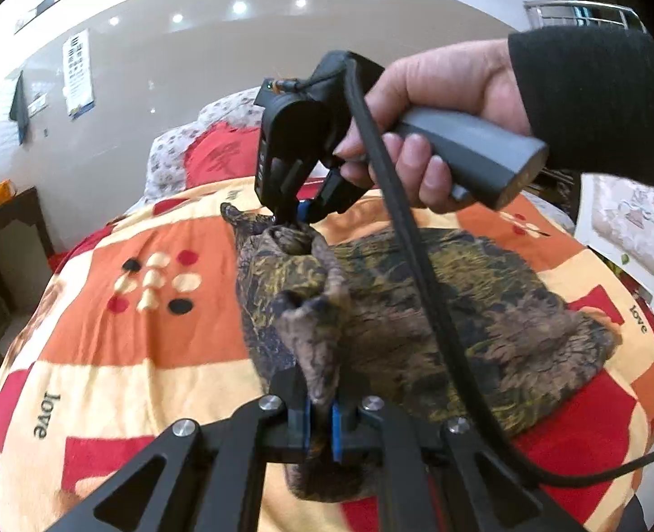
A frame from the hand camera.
Input: I want to know how far the spot at (211, 409) is from the camera.
Options: 7.1 inches | 15.6 inches | 75.3 inches | 34.3 inches
Output: 7.1 inches
Input: Which is farther out, the spot at (387, 326) or the spot at (130, 77)?
Options: the spot at (387, 326) | the spot at (130, 77)
Output: the spot at (130, 77)
Input: The spot at (109, 247) and the spot at (181, 336): distance?
Options: 40.4 inches | 10.5 inches | 20.6 inches
Output: 10.5 inches
Input: Tell me the distance between the camera and the spot at (302, 44).
Options: 57.4 inches | 40.7 inches
Output: 40.7 inches
Input: how far between the spot at (302, 44) and the spot at (387, 326)
Options: 111.1 inches | 27.6 inches | 223.0 inches | 55.4 inches
Output: 55.4 inches
Input: Give me the range from the camera to the spot at (109, 247).
Options: 14.2 inches | 58.3 inches | 36.4 inches | 22.7 inches
Output: 14.2 inches
Input: Please report the distance between the lens and the spot at (269, 510).
Options: 6.6 inches | 2.2 inches | 4.5 inches | 3.1 inches
Output: 4.5 inches
